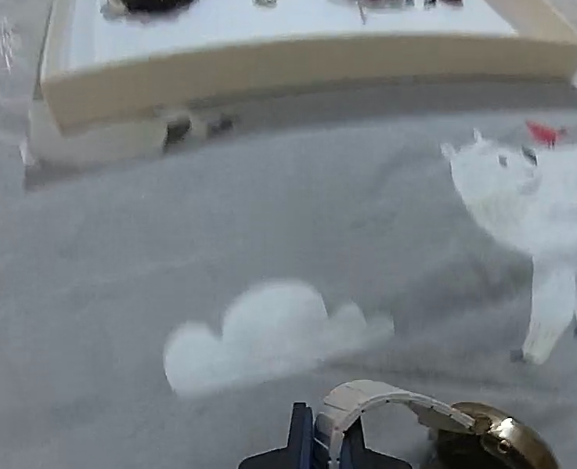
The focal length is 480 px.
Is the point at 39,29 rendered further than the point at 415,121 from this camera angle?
Yes

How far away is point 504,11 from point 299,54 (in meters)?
0.217

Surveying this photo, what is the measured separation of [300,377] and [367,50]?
16.7 cm

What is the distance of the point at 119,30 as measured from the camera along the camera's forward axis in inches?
11.09

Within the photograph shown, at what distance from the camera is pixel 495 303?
18.1cm

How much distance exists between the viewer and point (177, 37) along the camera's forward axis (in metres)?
0.276

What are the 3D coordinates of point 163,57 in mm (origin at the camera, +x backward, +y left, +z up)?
(-207, 57, 82)

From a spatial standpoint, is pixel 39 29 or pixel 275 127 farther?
pixel 39 29

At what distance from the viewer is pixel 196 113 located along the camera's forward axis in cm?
23.3

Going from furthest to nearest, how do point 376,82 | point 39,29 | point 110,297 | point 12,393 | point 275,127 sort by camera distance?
point 39,29 → point 376,82 → point 275,127 → point 110,297 → point 12,393

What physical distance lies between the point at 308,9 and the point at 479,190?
0.577ft

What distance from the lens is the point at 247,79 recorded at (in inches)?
9.17

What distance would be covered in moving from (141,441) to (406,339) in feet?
0.329

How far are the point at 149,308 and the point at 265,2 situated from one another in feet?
0.763

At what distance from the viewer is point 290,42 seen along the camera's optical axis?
221 mm

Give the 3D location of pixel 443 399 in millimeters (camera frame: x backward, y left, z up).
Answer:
(-157, -54, -57)

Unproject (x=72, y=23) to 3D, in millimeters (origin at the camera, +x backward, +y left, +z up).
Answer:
(-285, 147, 147)

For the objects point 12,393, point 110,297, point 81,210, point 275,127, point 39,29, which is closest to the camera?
point 12,393

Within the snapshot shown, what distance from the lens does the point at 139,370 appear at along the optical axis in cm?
15.7

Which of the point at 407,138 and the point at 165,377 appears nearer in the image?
the point at 165,377

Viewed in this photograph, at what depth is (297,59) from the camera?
23.1 cm

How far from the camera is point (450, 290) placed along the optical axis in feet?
0.601

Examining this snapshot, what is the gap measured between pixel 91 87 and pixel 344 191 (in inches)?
5.01
